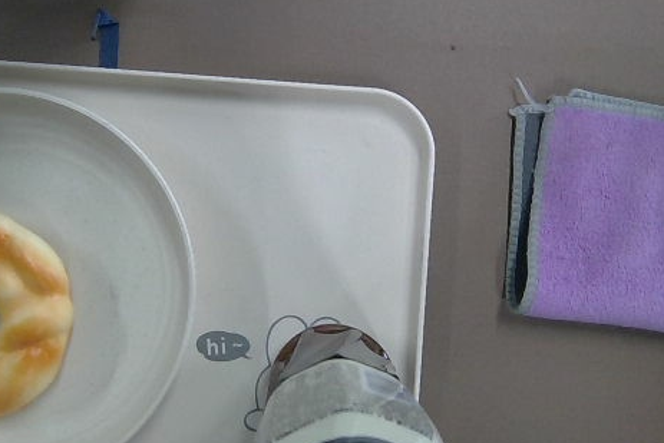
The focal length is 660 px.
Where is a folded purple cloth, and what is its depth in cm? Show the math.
Position in the image: (640, 214)
Edges: (631, 327), (639, 102)
Apparent size = √((639 - 631)² + (327 - 102)²) = 225 px
True size ≈ 11.9 cm
Distance = focal length × true size / apparent size = 660 × 11.9 / 225 = 34.9 cm
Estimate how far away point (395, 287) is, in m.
0.356
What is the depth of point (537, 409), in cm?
35.6
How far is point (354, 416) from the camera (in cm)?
19.5
